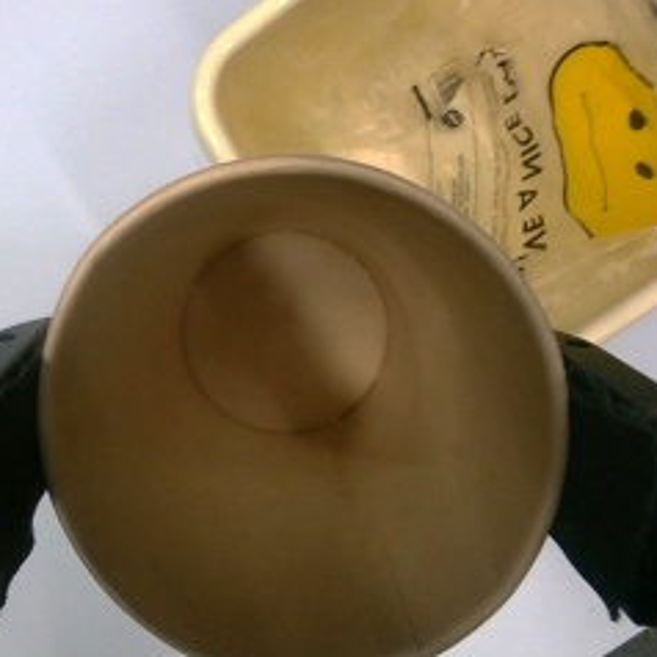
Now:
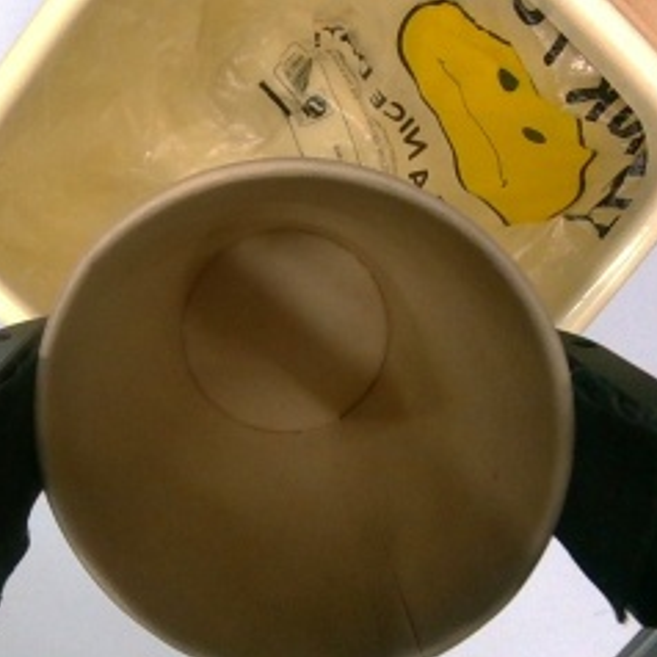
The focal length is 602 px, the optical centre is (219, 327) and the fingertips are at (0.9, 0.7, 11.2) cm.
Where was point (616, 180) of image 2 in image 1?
out of view
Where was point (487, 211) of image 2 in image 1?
[578, 231]
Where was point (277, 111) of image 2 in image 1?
[420, 113]
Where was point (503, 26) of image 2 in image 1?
[653, 68]
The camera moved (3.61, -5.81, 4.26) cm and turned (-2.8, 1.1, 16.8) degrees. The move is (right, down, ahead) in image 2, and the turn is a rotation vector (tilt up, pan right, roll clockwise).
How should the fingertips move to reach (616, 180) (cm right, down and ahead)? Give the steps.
In image 1: out of view, so can't triangulate
Estimated depth ~ 16.5 cm
Right of the camera = (x - centre x) * depth / focal length = (616 - 219) * 16.5 / 602 = 10.9 cm
Down from the camera = (y - centre y) * depth / focal length = (180 - 327) * 16.5 / 602 = -4.0 cm
From the fingertips = (right, down, depth) - fingertips = (10.9, -4.0, 16.5) - (0.9, 0.7, 11.2) = (10.0, -4.7, 5.3) cm
Between the fingers? no
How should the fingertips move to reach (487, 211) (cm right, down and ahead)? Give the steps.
In image 1: (578, 231)
Lens distortion: small
Corrected for the turn = (578, 231) rotated by (2.8, -1.1, -16.8) degrees = (520, 103)
Shift in y = 103 - 211 = -108 px
Pixels from centre = 103 - 327 = -224 px
Depth = (focal length * move down - pixels from centre * move ahead) / shift = (602 * (-5.81) - (-224) * 4.26) / (-108) = (-3497.62 - (-954.24)) / (-108) = -2543.38 / (-108) = 23.5 cm
Right of the camera = (x - centre x) * depth / focal length = (487 - 219) * 23.5 / 602 = 10.5 cm
Down from the camera = (y - centre y) * depth / focal length = (211 - 327) * 23.5 / 602 = -4.5 cm
From the fingertips = (right, down, depth) - fingertips = (10.5, -4.5, 23.5) - (0.9, 0.7, 11.2) = (9.6, -5.2, 12.3) cm
Between the fingers? no
